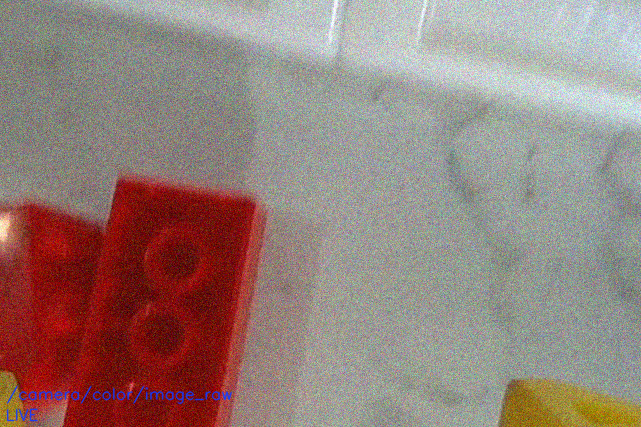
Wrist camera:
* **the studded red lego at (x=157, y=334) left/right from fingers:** 22 mm left
